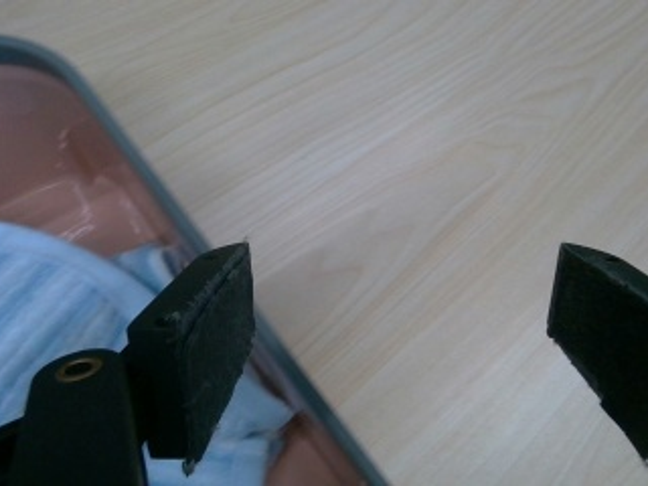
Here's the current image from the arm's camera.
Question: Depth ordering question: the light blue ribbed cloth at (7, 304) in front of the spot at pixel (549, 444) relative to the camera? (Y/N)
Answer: Y

